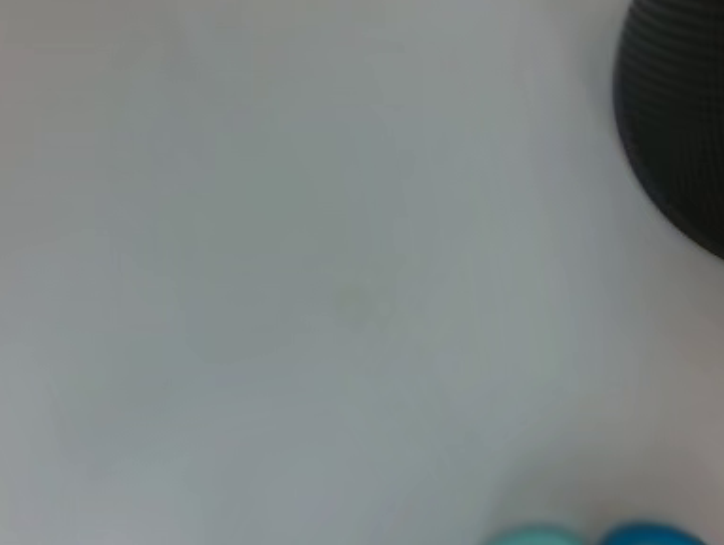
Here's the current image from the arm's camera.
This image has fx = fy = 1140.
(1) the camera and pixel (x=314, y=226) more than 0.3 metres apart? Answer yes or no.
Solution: No
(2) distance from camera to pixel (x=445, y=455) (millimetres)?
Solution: 216 millimetres
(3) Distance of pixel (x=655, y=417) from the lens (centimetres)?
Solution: 21.6 centimetres
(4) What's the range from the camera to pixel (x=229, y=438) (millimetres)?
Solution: 218 millimetres
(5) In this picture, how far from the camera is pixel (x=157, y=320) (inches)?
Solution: 8.8 inches
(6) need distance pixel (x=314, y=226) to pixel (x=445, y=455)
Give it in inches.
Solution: 2.0 inches
